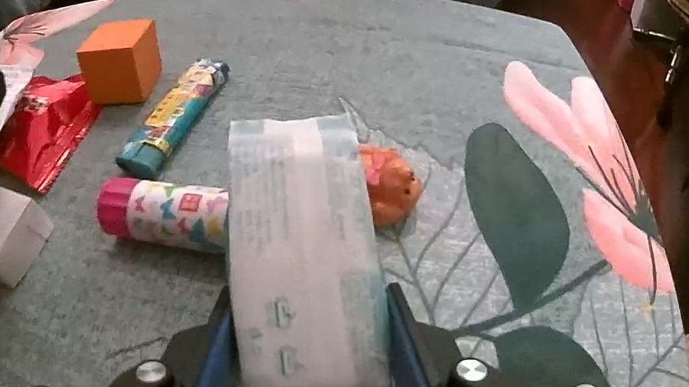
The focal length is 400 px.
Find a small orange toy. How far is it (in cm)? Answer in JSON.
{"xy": [392, 184], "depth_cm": 14.1}
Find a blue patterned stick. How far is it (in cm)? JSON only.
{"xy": [175, 117], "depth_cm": 17.6}
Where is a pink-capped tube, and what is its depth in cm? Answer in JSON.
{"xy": [168, 213], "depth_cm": 12.9}
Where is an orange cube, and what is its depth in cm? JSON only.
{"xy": [120, 69], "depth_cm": 18.3}
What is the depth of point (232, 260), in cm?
10.5
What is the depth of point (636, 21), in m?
1.32
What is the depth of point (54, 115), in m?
0.17
